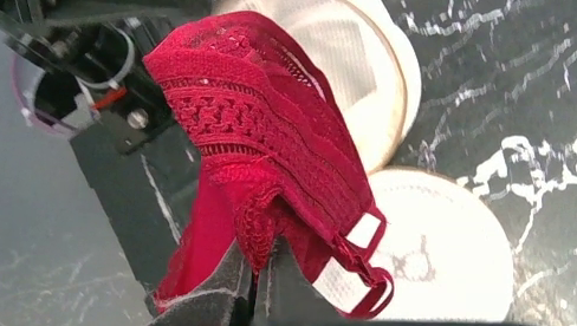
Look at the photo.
### I'm trying to figure out how much farther back pixel (39, 243) is than pixel (254, 225). Any idea?
Options: 14.9 inches | 23.1 inches | 9.6 inches
14.9 inches

### Looking at this photo, what's the depth of pixel (200, 78)?
Options: 2.7 inches | 5.0 inches
5.0 inches

### i need the depth for pixel (393, 91)
Options: 14.7 inches | 8.7 inches
14.7 inches

